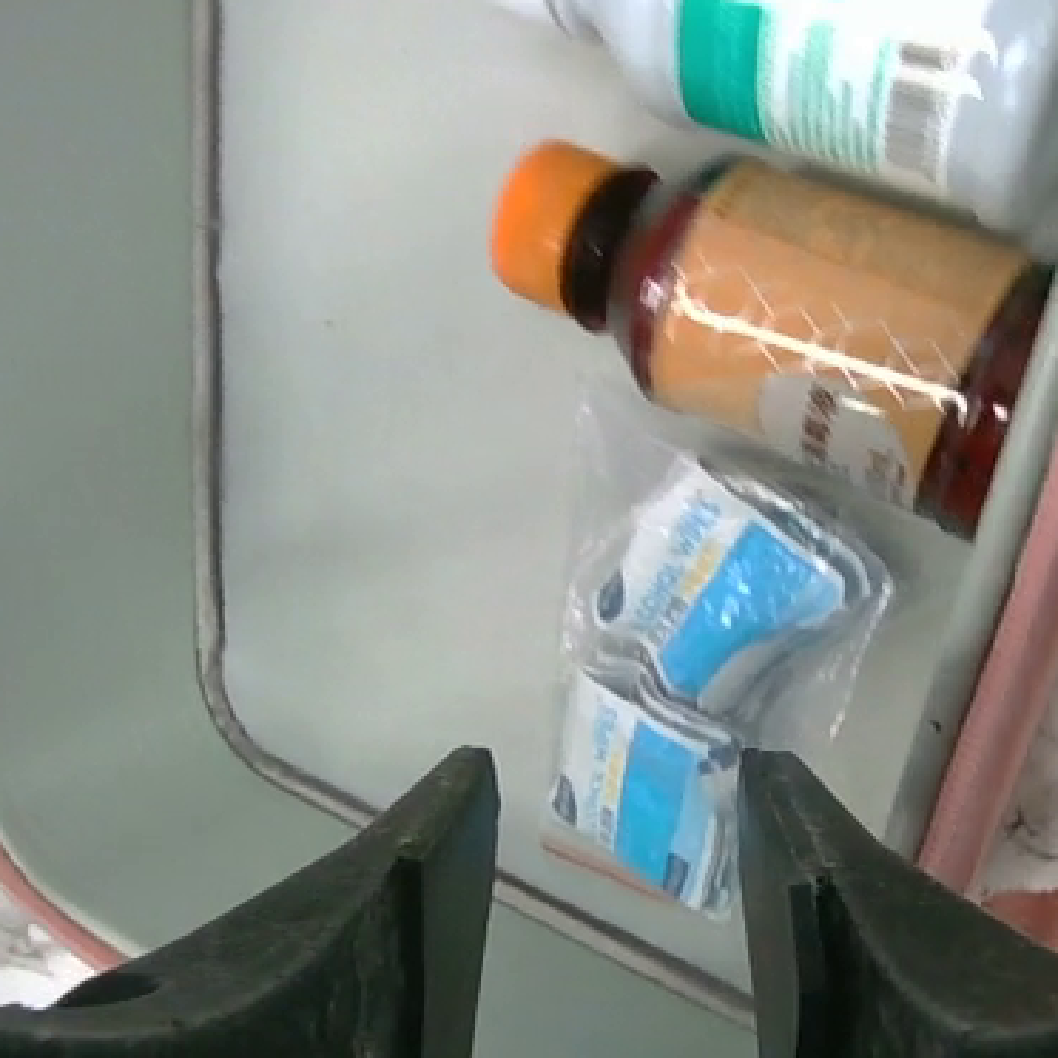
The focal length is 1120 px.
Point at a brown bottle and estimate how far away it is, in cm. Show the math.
Position in the image: (829, 322)
Edges: (714, 419), (816, 181)
Size in the image = √((816 − 714)² + (419 − 181)²) = 259 px
True size ≈ 3.9 cm
Depth = focal length × true size / size in the image = 1120 × 3.9 / 259 = 16.9 cm
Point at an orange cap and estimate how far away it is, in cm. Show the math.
Position in the image: (544, 194)
Edges: (517, 290), (573, 147)
Size in the image = √((573 − 517)² + (290 − 147)²) = 154 px
True size ≈ 2.6 cm
Depth = focal length × true size / size in the image = 1120 × 2.6 / 154 = 18.9 cm
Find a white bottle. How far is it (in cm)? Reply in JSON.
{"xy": [937, 72], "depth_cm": 14.6}
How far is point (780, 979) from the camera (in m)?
0.102
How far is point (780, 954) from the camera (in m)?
0.102
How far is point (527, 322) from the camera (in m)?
0.237
